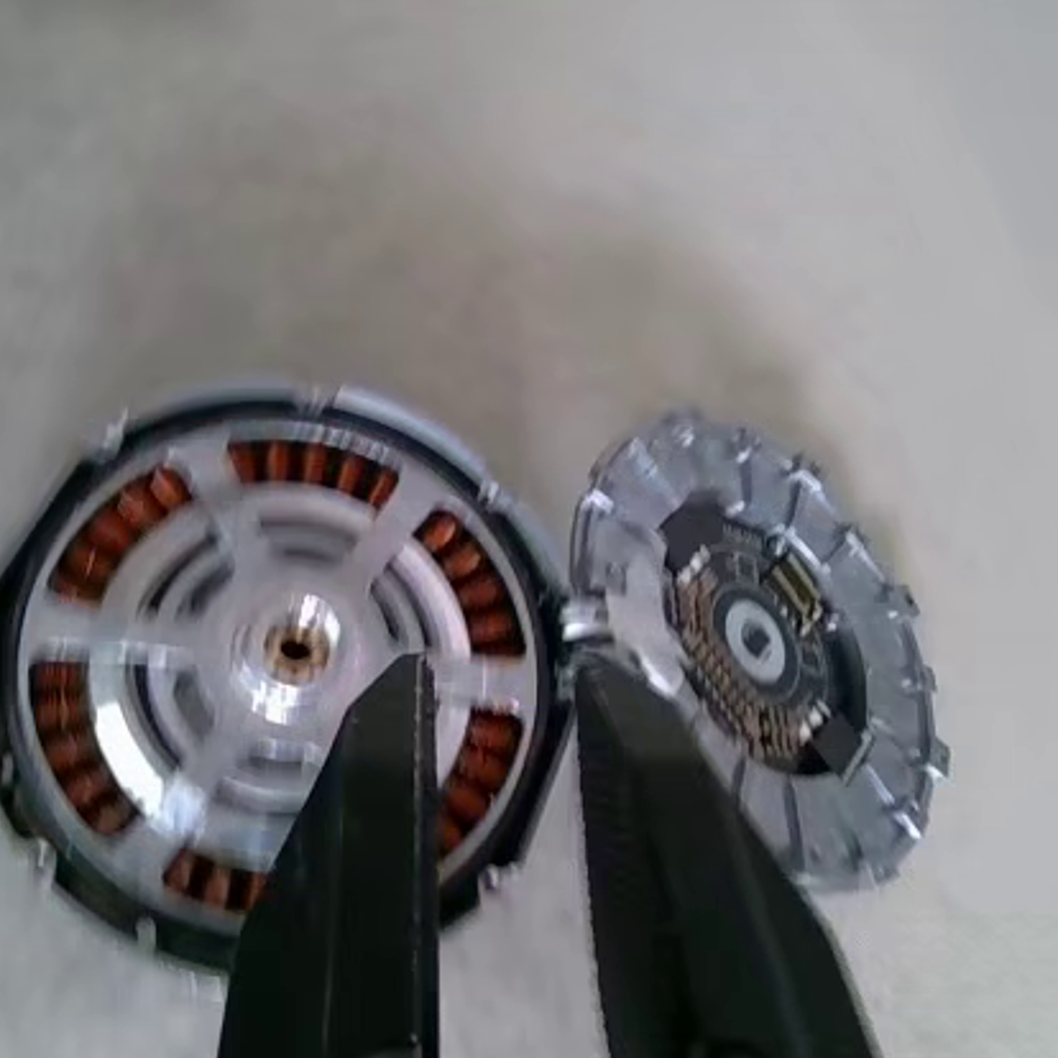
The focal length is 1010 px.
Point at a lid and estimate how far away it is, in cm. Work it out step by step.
Position in the image: (724, 573)
Endpoints: (604, 455), (927, 804)
Span in the image = sqrt((927 - 604)^2 + (804 - 455)^2) = 476 px
True span: about 9.3 cm
Distance from the camera = focal length * true span / span in the image = 1010 * 9.3 / 476 = 19.7 cm
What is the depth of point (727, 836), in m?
0.073
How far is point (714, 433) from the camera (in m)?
0.207
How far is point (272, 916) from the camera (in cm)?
7.0
